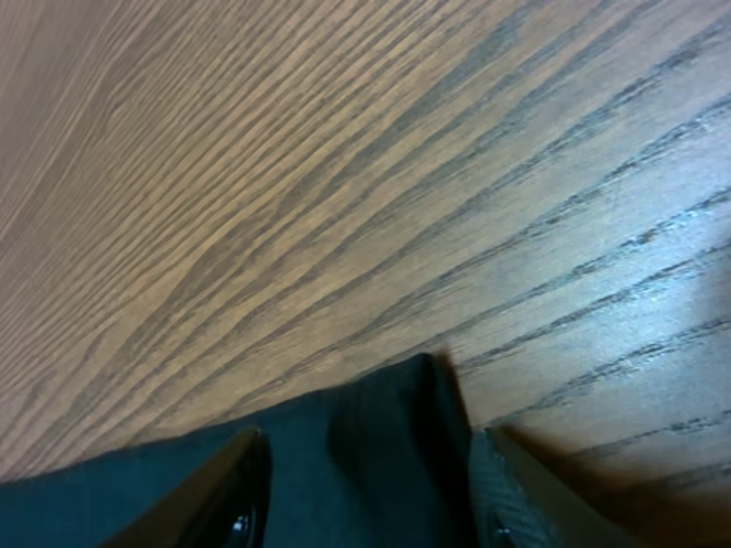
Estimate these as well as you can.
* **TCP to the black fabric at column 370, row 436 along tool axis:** 0.016 m
